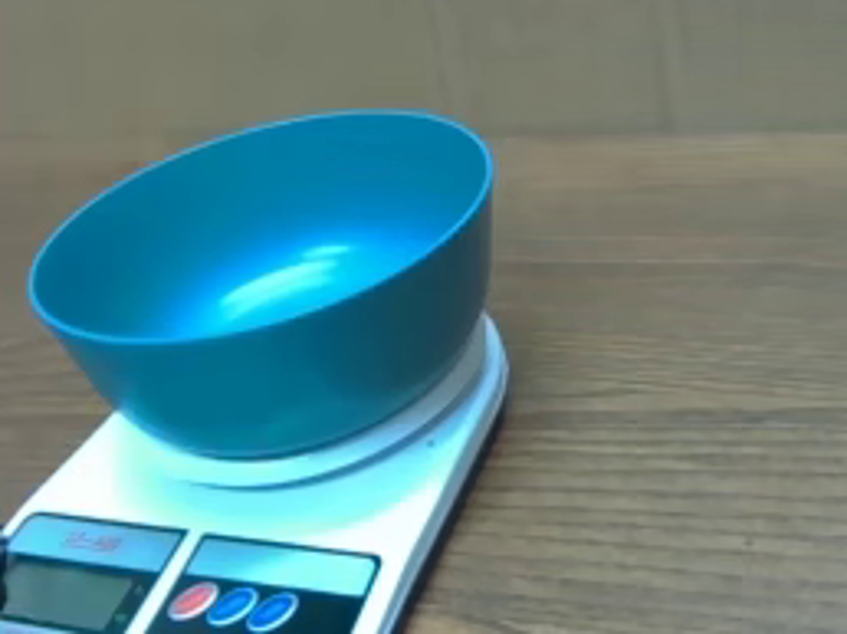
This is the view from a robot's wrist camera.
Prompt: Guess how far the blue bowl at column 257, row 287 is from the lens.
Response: Roughly 45.7 cm.

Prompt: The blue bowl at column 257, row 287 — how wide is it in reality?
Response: About 13.9 cm across.

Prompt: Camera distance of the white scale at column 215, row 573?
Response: 33.9 cm from the camera.

